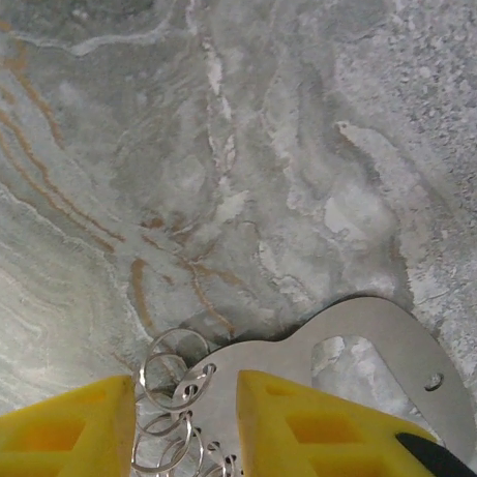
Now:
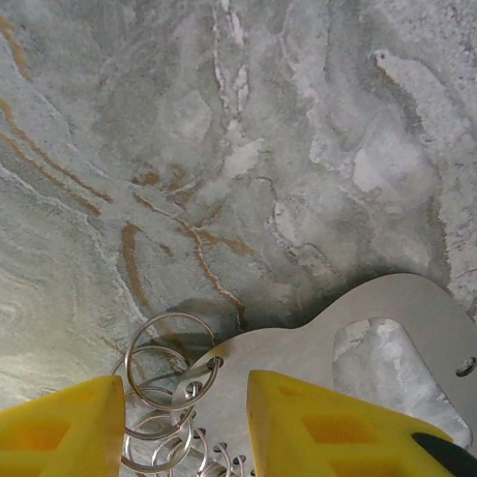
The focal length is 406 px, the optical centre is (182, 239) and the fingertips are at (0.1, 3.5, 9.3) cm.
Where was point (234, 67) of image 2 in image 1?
[224, 136]
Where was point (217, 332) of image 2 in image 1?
[211, 349]
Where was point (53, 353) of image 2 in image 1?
[71, 366]
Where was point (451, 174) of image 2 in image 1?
[408, 217]
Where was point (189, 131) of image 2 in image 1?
[188, 186]
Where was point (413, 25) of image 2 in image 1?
[367, 102]
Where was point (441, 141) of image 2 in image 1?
[397, 191]
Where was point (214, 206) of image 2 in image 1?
[208, 244]
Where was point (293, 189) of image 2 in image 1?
[274, 231]
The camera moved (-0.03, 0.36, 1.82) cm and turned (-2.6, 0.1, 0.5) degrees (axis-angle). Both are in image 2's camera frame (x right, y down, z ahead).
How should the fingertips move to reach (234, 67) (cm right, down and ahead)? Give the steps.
In image 1: (224, 136)
Lens distortion: small
With the camera's turn undone = (224, 136) rotated by (2.6, -0.1, -0.5) degrees = (223, 116)
Shift in y = 116 - 67 = 49 px
Pixels from centre = 116 - 239 = -123 px
Depth = (focal length * move down - pixels from centre * move ahead) / shift = (406 * 0.36 - (-123) * 1.82) / 49 = (146.16 - (-223.86)) / 49 = 370.02 / 49 = 7.6 cm
Right of the camera = (x - centre x) * depth / focal length = (234 - 182) * 7.6 / 406 = 1.0 cm
Down from the camera = (y - centre y) * depth / focal length = (67 - 239) * 7.6 / 406 = -3.2 cm
From the fingertips = (right, down, depth) - fingertips = (1.0, -3.2, 7.6) - (0.1, 3.5, 9.3) = (0.9, -6.7, -1.7) cm
Between the fingers? no
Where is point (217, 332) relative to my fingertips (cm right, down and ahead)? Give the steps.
In image 1: (211, 349)
Lens distortion: small
With the camera's turn undone = (211, 349) rotated by (2.6, -0.1, -0.5) degrees = (211, 329)
Shift in x = 211 - 217 = -6 px, too small to triangulate
Estimated depth ≈ 10.2 cm
Right of the camera = (x - centre x) * depth / focal length = (217 - 182) * 10.2 / 406 = 0.9 cm
Down from the camera = (y - centre y) * depth / focal length = (332 - 239) * 10.2 / 406 = 2.3 cm
From the fingertips = (right, down, depth) - fingertips = (0.9, 2.3, 10.2) - (0.1, 3.5, 9.3) = (0.8, -1.2, 0.9) cm
Between the fingers? maybe
